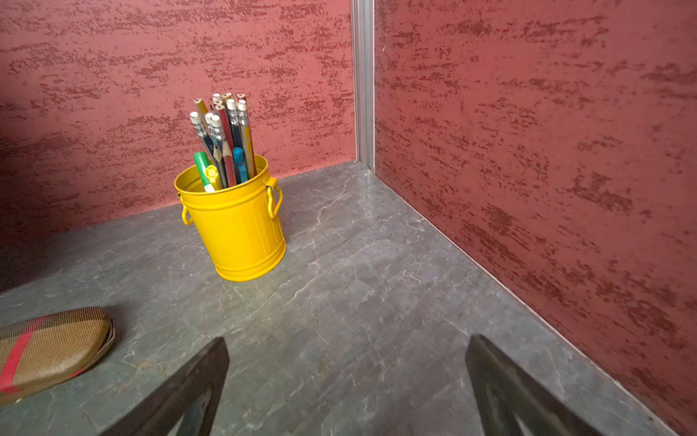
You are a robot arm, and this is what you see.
Operator: The gripper needs to line up with the brown case @ (54,346); what side-to-side move does that take? I need it in centimetres. Use signs: + is right.
Robot: -24.9
Operator: From the fingertips, how far forward (along the gripper axis) is the brown case @ (54,346)? I need it in centimetres.
Robot: 7.5
